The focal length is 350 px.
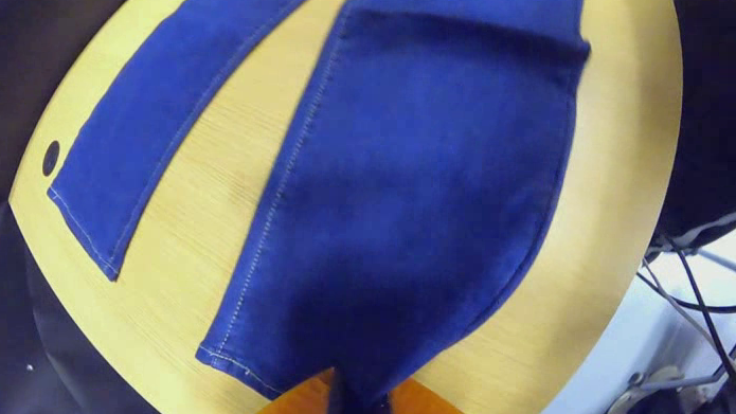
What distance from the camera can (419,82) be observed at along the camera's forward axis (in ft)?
0.623

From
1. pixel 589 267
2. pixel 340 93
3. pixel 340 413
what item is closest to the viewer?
pixel 340 413

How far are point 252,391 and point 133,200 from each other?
0.181m

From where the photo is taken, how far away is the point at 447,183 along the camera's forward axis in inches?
6.85

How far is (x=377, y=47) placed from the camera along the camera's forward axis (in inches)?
7.95

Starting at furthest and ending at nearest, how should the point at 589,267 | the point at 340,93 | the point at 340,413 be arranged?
the point at 340,93 > the point at 589,267 > the point at 340,413

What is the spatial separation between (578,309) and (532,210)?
0.229ft

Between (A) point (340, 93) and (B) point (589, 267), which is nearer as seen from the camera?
(B) point (589, 267)

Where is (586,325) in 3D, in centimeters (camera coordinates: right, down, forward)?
(12.3, 7.4, 15.0)

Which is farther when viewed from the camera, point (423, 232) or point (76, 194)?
point (76, 194)

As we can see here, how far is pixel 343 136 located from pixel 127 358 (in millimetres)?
261

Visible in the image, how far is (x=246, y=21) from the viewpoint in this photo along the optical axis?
0.236 meters

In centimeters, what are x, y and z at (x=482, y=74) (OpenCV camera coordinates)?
(7.0, -9.2, 18.4)

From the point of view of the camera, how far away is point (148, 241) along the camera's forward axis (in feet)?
0.693

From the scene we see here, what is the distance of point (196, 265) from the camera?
0.199 metres

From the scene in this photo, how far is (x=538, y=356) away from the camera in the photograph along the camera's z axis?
0.500 feet

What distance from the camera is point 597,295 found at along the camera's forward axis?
15.2cm

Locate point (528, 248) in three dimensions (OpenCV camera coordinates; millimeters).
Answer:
(82, 23, 157)

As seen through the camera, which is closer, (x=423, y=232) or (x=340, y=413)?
(x=340, y=413)

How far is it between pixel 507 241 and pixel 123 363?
1.006 feet

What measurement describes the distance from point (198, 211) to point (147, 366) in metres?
0.150

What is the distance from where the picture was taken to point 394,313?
16.0 centimetres

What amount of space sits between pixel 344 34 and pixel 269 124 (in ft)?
0.296
